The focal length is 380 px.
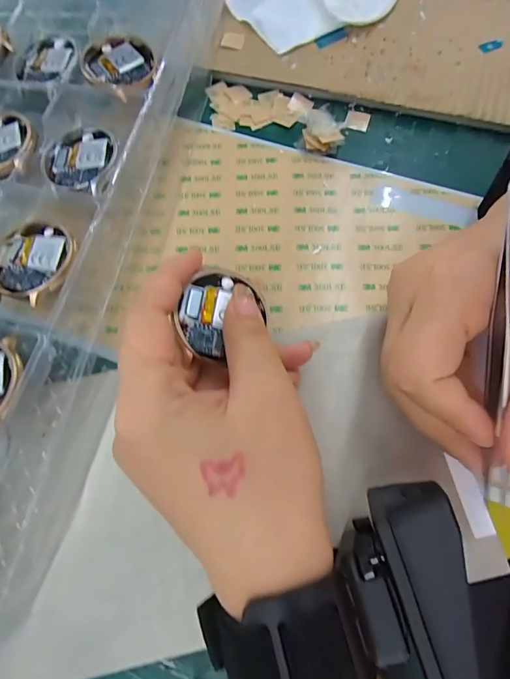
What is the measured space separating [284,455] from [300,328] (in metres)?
0.095

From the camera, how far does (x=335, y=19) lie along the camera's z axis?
0.865 ft

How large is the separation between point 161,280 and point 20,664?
173 mm

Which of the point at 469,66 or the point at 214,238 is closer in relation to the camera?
the point at 214,238

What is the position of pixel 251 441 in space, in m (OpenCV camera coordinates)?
(-0.001, 0.033, 0.123)

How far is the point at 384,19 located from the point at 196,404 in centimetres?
30.3

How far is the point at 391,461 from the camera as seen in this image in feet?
0.593

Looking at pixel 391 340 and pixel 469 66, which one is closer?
pixel 391 340

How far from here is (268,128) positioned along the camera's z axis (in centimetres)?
25.5

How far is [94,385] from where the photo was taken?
0.202 meters

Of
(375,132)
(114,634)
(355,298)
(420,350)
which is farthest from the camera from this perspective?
(375,132)

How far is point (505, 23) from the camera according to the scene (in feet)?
0.880

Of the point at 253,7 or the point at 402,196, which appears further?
the point at 253,7

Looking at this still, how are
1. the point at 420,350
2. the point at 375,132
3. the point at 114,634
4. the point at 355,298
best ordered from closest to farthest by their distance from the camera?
the point at 420,350 → the point at 114,634 → the point at 355,298 → the point at 375,132

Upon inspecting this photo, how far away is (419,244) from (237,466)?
0.174 meters

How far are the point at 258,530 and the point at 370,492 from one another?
6.0 centimetres

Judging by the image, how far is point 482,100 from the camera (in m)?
0.243

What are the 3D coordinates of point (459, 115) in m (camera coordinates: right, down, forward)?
(0.132, -0.145, 0.245)

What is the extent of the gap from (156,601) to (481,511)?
15.2 centimetres

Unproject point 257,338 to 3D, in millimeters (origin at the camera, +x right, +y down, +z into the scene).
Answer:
(1, 0, 150)

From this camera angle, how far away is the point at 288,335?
0.206m

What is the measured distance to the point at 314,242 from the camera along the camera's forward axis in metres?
0.225

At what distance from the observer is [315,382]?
198mm
